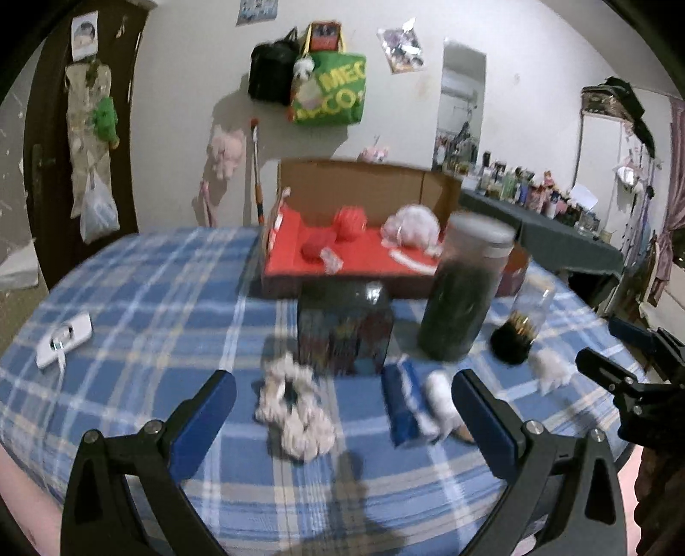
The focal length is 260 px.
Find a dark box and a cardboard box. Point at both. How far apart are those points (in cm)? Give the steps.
Dark box: at (346, 321), depth ≈ 18.0 cm
Cardboard box: at (320, 186), depth ≈ 46.7 cm
Offset in the image plane ≈ 23.2 cm
Depth offset = 46.7 - 18.0 = 28.7 cm
Total distance = √(offset in the image plane² + depth offset²) = √(23.2² + 28.7²) = 36.9 cm
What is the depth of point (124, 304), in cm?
25.1
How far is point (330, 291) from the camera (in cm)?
19.6
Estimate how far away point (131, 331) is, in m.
0.217
